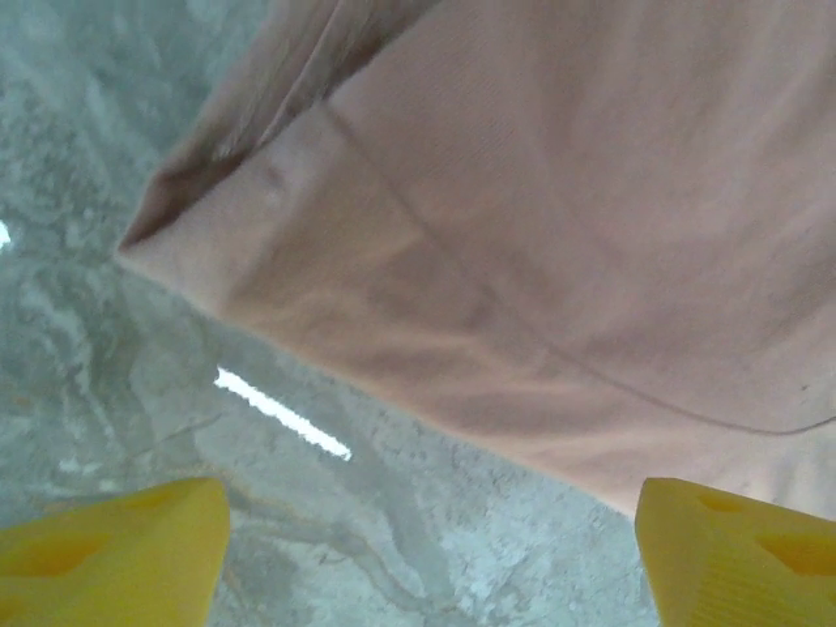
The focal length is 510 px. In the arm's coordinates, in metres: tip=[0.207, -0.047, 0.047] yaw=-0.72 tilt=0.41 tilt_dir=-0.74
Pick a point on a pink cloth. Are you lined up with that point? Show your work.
Pink cloth: at (546, 218)
Going straight down, the gripper lands at: (367, 394)
Offset right in the picture ≈ 0.046 m
Offset up in the picture ≈ 0.039 m
Picture right, in the arm's axes = (cos(yaw), sin(yaw)) = (cos(-0.72), sin(-0.72)) = (0.752, -0.659)
Picture up, in the arm's axes = (-sin(yaw), cos(yaw)) = (0.659, 0.752)
Move = offset right · picture right + offset up · picture up = 0.046 · (0.752, -0.659) + 0.039 · (0.659, 0.752) = (0.060, -0.001) m
Target = tip + move = (0.207, -0.047) + (0.060, -0.001) = (0.267, -0.048) m
Length of the move = √(0.060² + (-0.001)²) = 0.060 m
Lined up (within 0.02 m)? 0.060 ≥ 0.02, so no
